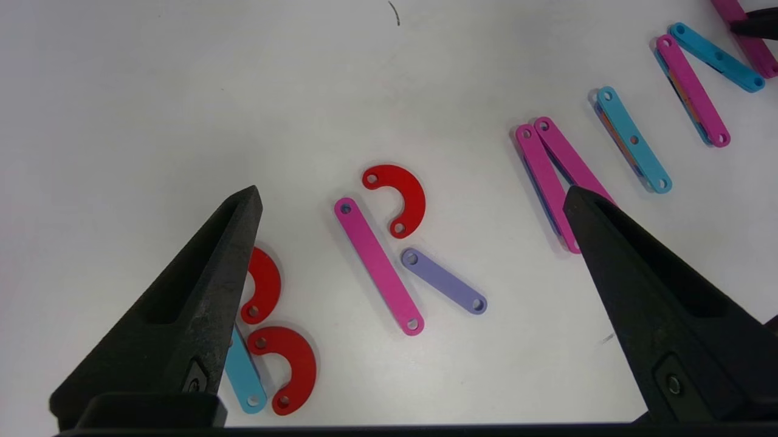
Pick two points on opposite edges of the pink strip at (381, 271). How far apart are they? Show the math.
Actual size ≈ 13.2 cm
Opposite edges: (340, 199), (417, 334)
Size in pixels = √((417 − 340)² + (334 − 199)²) = 155 px
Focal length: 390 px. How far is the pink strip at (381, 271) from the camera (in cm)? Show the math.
Distance from the camera = focal length × actual size / size in pixels = 390 × 13.2 / 155 = 33.2 cm
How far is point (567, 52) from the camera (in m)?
0.40
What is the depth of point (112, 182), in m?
0.33
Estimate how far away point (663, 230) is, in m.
0.38
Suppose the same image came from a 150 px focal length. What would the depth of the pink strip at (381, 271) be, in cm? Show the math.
Distance from the camera = focal length × actual size / size in pixels = 150 × 13.2 / 155 = 12.8 cm
